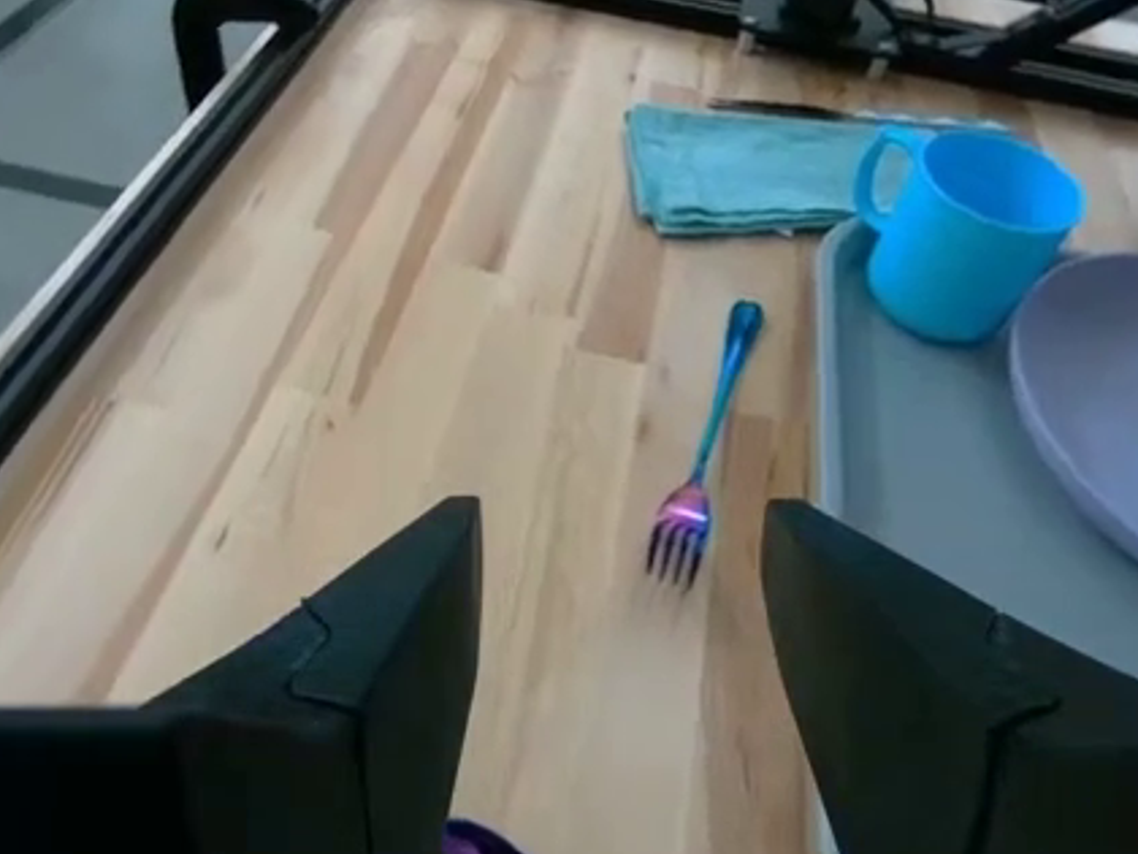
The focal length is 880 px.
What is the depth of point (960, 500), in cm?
42.8
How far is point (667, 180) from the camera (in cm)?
57.1
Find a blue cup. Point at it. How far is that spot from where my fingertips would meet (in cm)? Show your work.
Where the fingertips would meet: at (637, 546), depth ≈ 11.0 cm
Blue cup: at (979, 220), depth ≈ 42.9 cm
Forward = object depth - fingertip depth = 42.9 - 11.0 = 31.9 cm
Right of the fingertips ≈ 19.8 cm
Down from the fingertips ≈ -10.4 cm
Distance = sqrt(forward^2 + right^2 + down^2) = sqrt(31.9^2 + 19.8^2 + (-10.4)^2) = 39.0 cm
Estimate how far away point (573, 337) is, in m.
0.48
